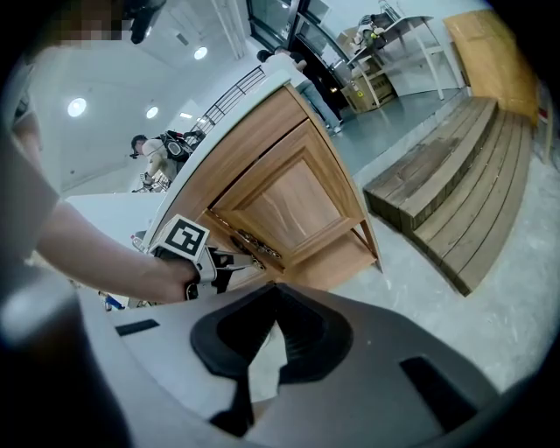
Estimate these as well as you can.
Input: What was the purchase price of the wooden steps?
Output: The price of the wooden steps cannot be determined from the photograph.
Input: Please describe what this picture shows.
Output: A wide-angle view from a gripper shows an indoor space in which an arm with a device bearing a black-and-white marker reaches towards a wooden piece of furniture, with people in the background.
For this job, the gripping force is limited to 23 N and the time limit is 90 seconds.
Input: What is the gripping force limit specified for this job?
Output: 23 N
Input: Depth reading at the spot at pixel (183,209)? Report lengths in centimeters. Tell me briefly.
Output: Approximately 27.9cm.
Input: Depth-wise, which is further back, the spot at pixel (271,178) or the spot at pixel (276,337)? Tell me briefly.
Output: I'd go with the spot at pixel (276,337).
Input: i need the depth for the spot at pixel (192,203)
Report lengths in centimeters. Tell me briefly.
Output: It's 27.3cm away.
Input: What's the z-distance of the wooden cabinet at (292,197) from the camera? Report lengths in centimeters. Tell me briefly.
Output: 28.9cm.
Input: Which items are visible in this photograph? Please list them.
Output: Wooden cabinet, wooden steps, table, cardboard boxes, people, railing, ceiling lights, black-and-white marker, gripper.
